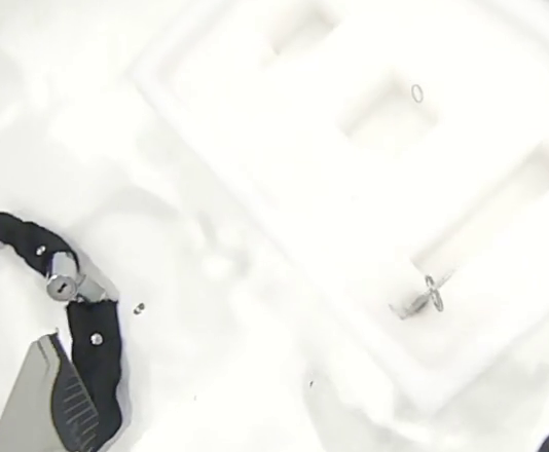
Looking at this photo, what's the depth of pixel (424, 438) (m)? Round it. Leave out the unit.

0.26

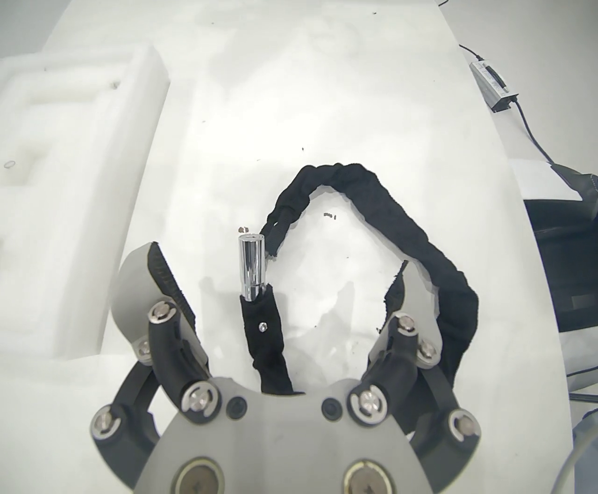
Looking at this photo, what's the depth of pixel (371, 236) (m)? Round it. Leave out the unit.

0.20

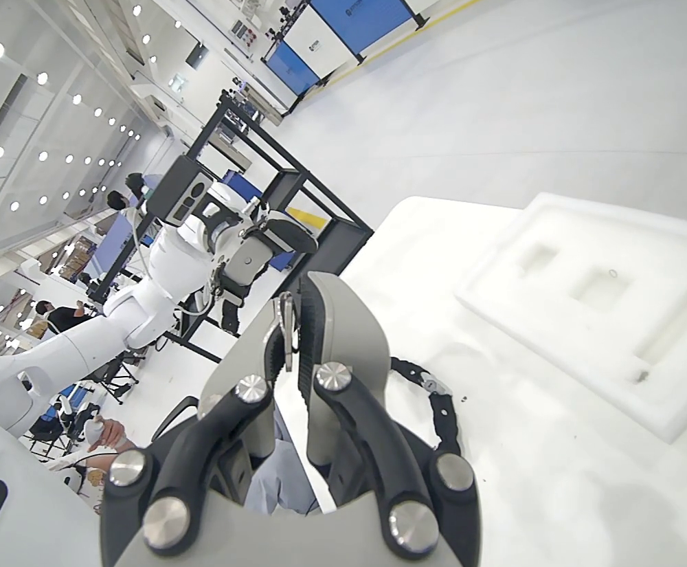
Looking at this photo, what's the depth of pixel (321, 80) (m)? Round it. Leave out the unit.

6.20

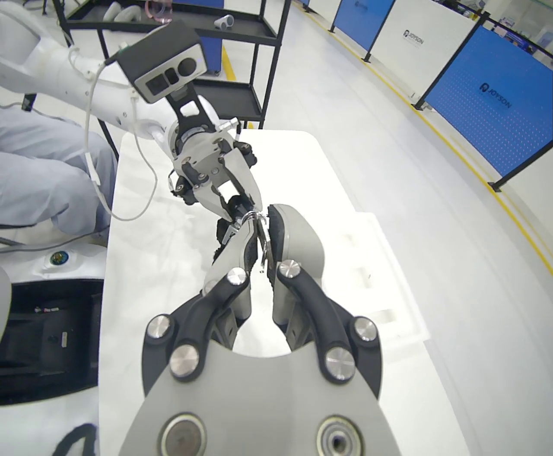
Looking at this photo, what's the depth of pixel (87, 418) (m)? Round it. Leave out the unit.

0.41

